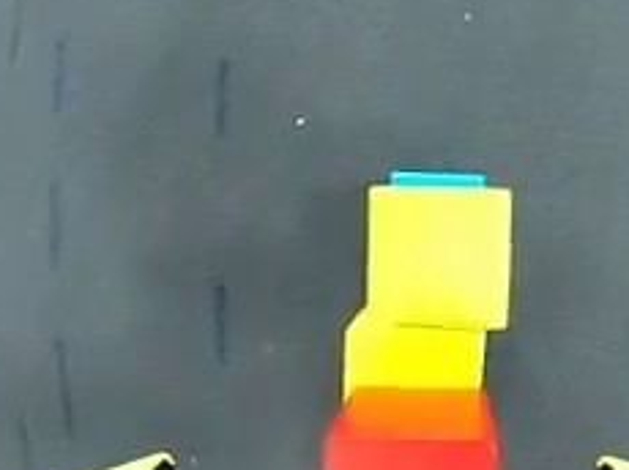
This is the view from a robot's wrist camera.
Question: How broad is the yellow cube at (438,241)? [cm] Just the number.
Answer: 3.1

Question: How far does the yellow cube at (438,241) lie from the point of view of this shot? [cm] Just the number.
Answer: 12.2

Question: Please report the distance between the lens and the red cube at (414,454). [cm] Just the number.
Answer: 9.5

